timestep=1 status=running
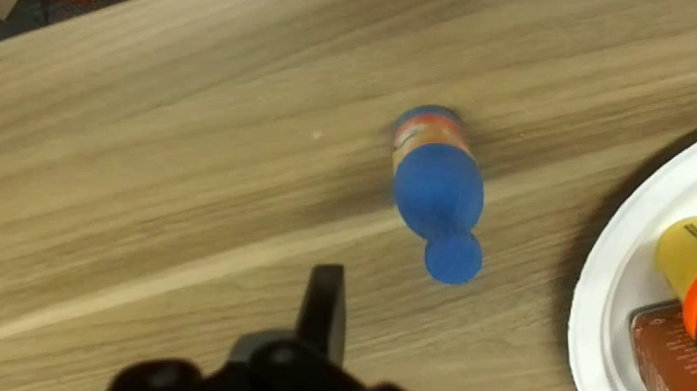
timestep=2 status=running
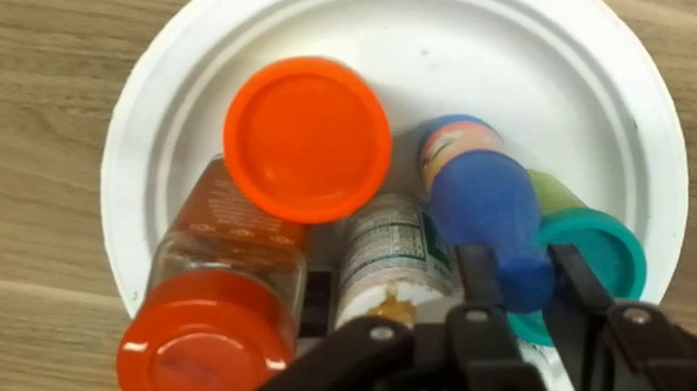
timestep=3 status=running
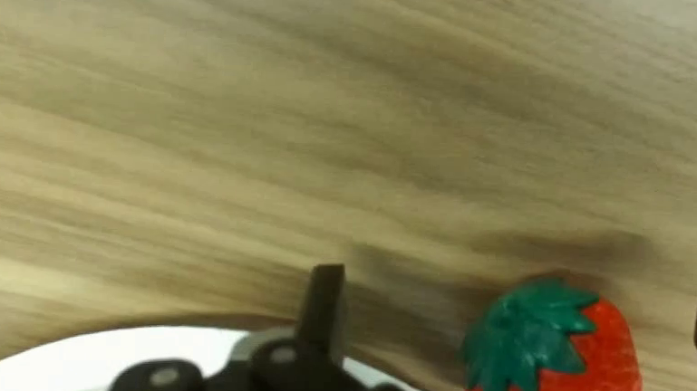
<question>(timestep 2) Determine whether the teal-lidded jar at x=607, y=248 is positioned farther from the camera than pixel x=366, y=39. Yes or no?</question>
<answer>no</answer>
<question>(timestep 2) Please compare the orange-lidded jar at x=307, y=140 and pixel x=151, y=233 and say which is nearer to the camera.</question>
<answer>The orange-lidded jar at x=307, y=140 is closest.</answer>
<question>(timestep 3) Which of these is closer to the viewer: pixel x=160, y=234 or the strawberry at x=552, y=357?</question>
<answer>The nearer one is the strawberry at x=552, y=357.</answer>
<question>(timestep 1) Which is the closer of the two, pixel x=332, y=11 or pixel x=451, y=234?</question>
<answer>The closer one is pixel x=451, y=234.</answer>
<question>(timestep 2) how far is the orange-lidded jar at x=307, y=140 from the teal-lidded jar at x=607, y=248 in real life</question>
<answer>Close to 9.6 centimeters.</answer>
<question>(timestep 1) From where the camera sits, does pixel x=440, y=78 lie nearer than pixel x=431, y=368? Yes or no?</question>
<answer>yes</answer>
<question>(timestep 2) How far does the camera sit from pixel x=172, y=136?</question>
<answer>Somewhere near 24.8 centimeters.</answer>
